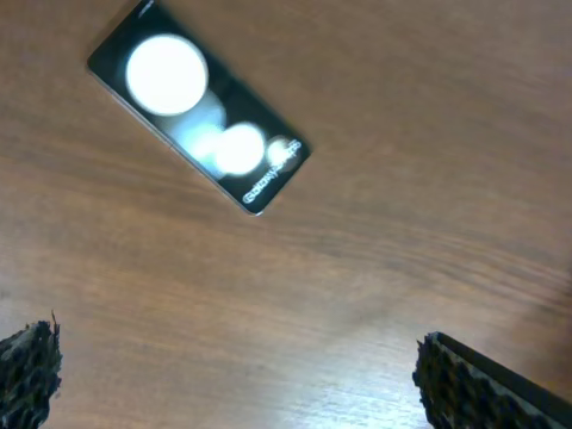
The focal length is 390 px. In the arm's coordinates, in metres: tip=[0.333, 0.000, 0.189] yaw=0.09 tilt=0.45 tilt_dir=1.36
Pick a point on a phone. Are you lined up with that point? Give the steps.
Phone: at (169, 81)
Where the gripper would land: (206, 251)
Offset right in the image ≈ -0.029 m
Offset up in the image ≈ 0.123 m
Image right, in the arm's axes = (cos(yaw), sin(yaw)) = (cos(0.09), sin(0.09)) = (0.996, 0.090)
Image up, in the arm's axes = (-sin(yaw), cos(yaw)) = (-0.090, 0.996)
Move = offset right × image right + offset up × image up = -0.029 × (0.996, 0.090) + 0.123 × (-0.090, 0.996) = (-0.040, 0.120) m
New position = tip + move = (0.333, 0.000) + (-0.040, 0.120) = (0.293, 0.120) m
Length of the move = √((-0.040)² + 0.120²) = 0.126 m
Lined up (within 0.02 m)? 0.126 ≥ 0.02, so no
